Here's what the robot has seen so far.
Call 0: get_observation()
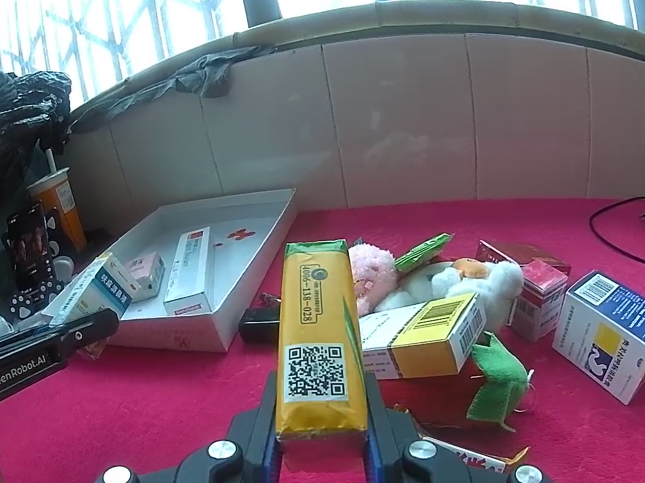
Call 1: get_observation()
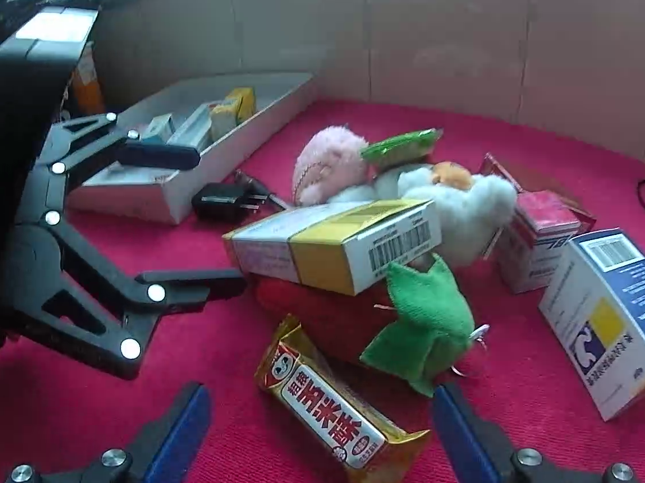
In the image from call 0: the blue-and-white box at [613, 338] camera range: 16.5 cm
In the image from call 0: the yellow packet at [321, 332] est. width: 2.4 cm
